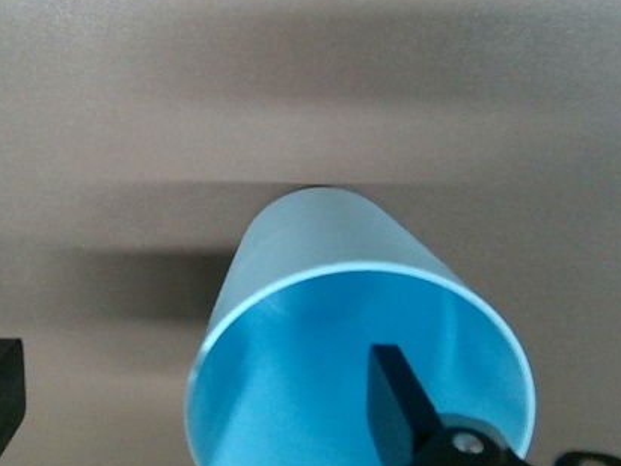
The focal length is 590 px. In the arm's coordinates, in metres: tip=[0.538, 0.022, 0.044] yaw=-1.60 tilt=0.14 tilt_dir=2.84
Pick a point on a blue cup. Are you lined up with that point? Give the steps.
Blue cup: at (261, 400)
Where the gripper would land: (197, 375)
Offset right in the picture: about 0.017 m
Offset up in the picture: about -0.012 m
Picture right, in the arm's axes = (cos(yaw), sin(yaw)) = (cos(-1.60), sin(-1.60)) = (-0.029, -1.000)
Picture up, in the arm's axes = (-sin(yaw), cos(yaw)) = (1.000, -0.029)
Move = offset right * picture right + offset up * picture up = 0.017 * (-0.029, -1.000) + (-0.012) * (1.000, -0.029) = (-0.012, -0.017) m
Goal = tip + move = (0.538, 0.022) + (-0.012, -0.017) = (0.526, 0.005) m
Distance to move = sqrt((-0.012)^2 + (-0.017)^2) = 0.021 m
Lined up (within 0.02 m)? 0.021 >= 0.02, so no
